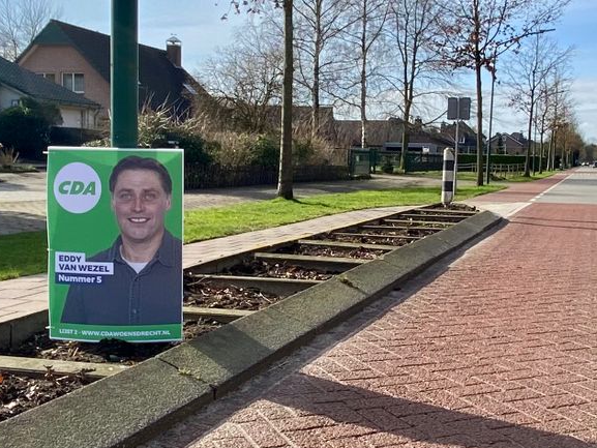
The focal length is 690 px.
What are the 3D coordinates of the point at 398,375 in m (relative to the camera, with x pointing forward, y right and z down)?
(4.37, 0.64, 0.96)

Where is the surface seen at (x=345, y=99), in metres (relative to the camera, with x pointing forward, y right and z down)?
(44.53, 3.01, -8.02)

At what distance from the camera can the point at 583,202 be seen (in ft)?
73.9

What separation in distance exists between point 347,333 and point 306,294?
2.19ft

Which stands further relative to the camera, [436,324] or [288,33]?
[288,33]

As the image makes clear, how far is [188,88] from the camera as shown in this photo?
4242cm

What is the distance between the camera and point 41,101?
3401 cm

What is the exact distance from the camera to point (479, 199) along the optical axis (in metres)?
22.6

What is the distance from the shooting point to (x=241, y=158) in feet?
79.3

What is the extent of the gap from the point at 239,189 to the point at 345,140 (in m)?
22.1

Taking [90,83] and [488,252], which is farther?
[90,83]

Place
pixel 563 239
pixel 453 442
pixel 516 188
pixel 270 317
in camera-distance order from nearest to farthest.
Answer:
pixel 453 442 → pixel 270 317 → pixel 563 239 → pixel 516 188

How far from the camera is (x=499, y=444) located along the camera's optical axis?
3.34 meters

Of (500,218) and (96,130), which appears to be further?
(96,130)

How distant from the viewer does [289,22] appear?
17.1 metres

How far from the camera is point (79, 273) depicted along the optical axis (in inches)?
168

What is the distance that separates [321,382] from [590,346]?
228 cm

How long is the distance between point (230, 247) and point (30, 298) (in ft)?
11.6

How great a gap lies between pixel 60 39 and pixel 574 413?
1926 inches

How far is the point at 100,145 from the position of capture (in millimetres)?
17901

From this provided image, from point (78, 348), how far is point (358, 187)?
2401 cm

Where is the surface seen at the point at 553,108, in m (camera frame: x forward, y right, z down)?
(54.05, 20.25, -9.23)

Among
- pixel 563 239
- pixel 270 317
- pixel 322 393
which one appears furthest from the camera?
pixel 563 239
